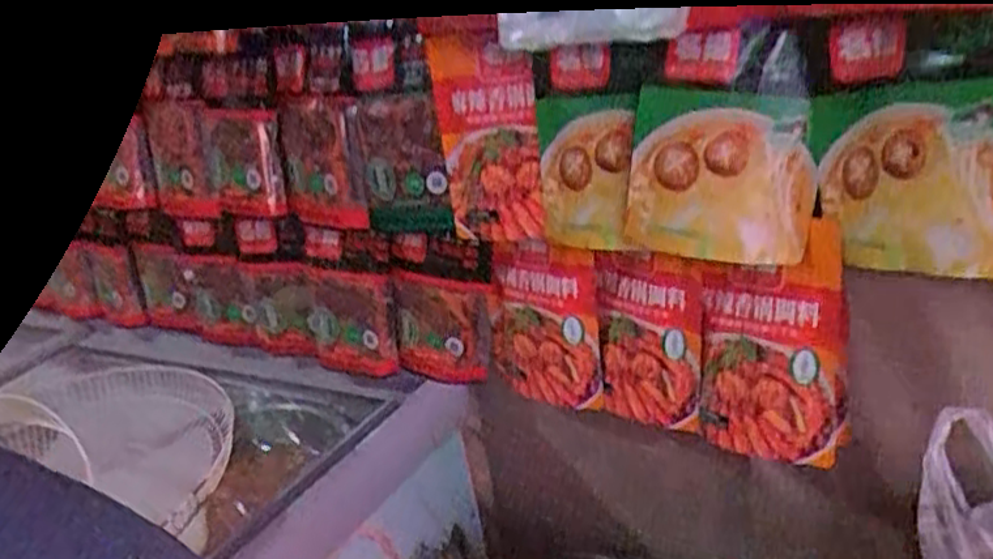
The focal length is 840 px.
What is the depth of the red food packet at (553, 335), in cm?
110.5
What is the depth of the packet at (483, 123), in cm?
104.1
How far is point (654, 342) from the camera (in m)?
1.01
